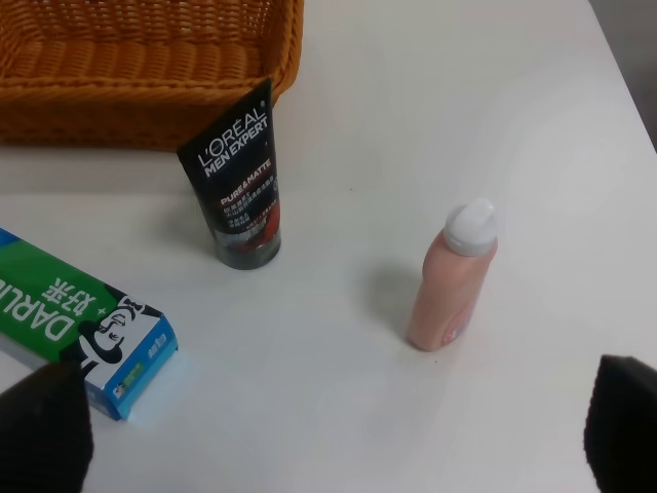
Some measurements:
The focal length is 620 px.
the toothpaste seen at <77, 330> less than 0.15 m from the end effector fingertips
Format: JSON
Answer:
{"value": false}
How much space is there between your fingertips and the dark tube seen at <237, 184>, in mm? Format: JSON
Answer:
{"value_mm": 272}
